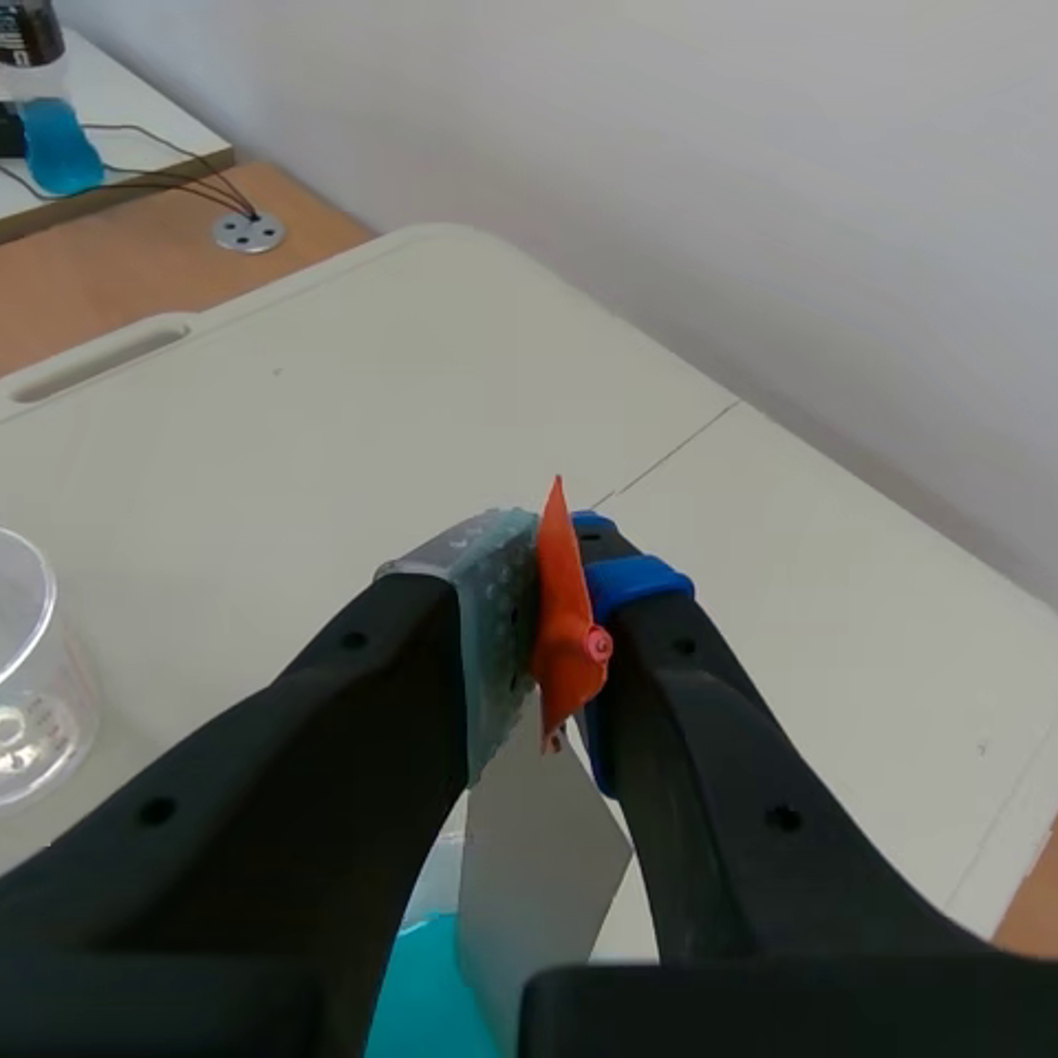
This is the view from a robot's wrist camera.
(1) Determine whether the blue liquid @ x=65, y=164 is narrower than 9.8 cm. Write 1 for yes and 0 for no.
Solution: 1
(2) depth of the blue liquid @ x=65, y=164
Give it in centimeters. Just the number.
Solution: 89.4
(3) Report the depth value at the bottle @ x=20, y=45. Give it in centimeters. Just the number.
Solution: 79.3
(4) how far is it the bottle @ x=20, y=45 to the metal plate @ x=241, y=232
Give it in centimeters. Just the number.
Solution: 23.8
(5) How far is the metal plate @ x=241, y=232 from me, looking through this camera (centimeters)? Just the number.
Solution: 92.4
